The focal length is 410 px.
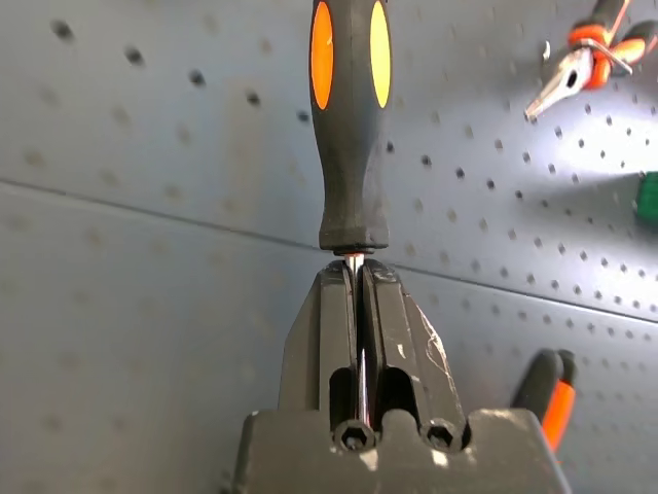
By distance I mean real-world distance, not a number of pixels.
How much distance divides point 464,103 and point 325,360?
20.4 centimetres

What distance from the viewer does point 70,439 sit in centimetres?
16.3

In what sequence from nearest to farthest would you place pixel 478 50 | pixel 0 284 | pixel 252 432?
1. pixel 252 432
2. pixel 0 284
3. pixel 478 50

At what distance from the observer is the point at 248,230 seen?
18.9 centimetres

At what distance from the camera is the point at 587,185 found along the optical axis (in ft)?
0.97

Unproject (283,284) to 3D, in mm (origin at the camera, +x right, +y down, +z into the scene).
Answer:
(-22, 18, 199)

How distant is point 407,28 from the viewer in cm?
21.9

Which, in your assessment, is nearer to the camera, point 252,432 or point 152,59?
point 252,432

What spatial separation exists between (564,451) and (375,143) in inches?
12.15

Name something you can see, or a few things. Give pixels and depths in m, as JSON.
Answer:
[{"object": "slim orange-and-black-handled screwdriver", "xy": [350, 124], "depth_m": 0.112}]

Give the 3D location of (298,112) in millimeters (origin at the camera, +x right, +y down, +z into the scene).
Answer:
(-14, -65, 196)

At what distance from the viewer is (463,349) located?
0.25 metres

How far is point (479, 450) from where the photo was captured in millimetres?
63

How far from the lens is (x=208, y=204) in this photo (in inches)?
7.13

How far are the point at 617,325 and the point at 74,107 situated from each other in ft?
1.28

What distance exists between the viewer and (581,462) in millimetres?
311

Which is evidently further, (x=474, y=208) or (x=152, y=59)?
(x=474, y=208)

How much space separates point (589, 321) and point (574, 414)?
7.1cm
